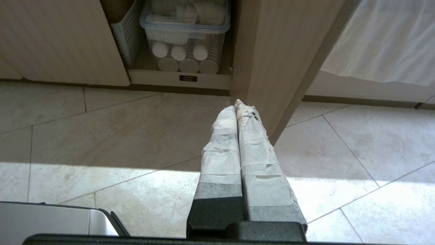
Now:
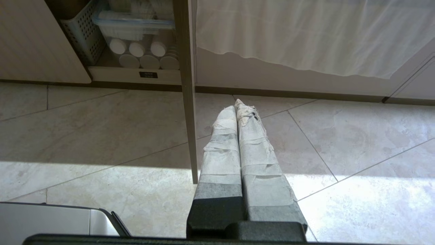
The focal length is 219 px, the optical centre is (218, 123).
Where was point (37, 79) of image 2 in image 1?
[76, 81]
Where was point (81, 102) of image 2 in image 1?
[118, 105]
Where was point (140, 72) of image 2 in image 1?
[180, 76]
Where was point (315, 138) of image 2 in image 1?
[353, 143]
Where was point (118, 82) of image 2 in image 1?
[154, 85]
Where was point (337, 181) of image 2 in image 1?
[378, 186]
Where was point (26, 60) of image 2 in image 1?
[69, 62]
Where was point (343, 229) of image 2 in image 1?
[390, 235]
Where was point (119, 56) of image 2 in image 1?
[159, 59]
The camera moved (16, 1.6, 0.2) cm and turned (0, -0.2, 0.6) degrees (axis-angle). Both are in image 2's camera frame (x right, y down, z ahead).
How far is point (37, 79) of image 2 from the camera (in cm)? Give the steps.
Match in image 1: (76, 81)
Lens distortion: small
With the camera's turn undone = (76, 81) rotated by (0, 0.2, -0.6) degrees = (77, 83)
Parallax in x = 77 - 37 = 40 px
Pixels from centre = 77 - 218 = -141 px
Depth = (focal length * move right - pixels from centre * move ahead) / parallax = (219 * 16 - (-141) * 0.2) / 40 = (3504 - (-28.2)) / 40 = 3532.2 / 40 = 88.3 cm
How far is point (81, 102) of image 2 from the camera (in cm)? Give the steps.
Match in image 1: (118, 105)
Lens distortion: small
With the camera's turn undone = (118, 105) rotated by (0, 0.2, -0.6) degrees = (119, 106)
Parallax in x = 119 - 81 = 38 px
Pixels from centre = 119 - 218 = -99 px
Depth = (focal length * move right - pixels from centre * move ahead) / parallax = (219 * 16 - (-99) * 0.2) / 38 = (3504 - (-19.8)) / 38 = 3523.8 / 38 = 92.7 cm
